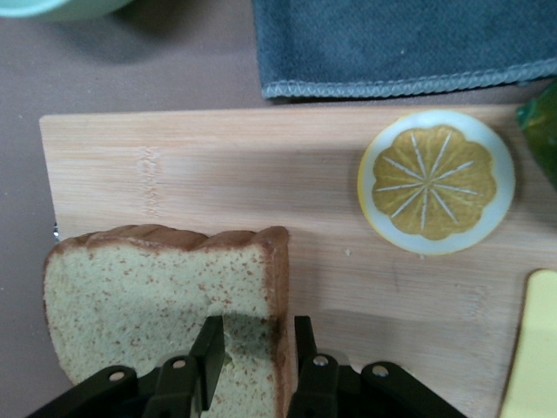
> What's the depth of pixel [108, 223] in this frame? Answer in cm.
roughly 19.1 centimeters
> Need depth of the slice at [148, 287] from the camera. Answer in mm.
roughly 169 millimeters
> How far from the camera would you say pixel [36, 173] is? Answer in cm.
roughly 20.9 centimeters
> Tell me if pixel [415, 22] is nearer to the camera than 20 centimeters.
yes
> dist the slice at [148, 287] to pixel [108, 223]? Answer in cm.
roughly 4.9 centimeters
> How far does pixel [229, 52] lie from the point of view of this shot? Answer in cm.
roughly 15.9 centimeters
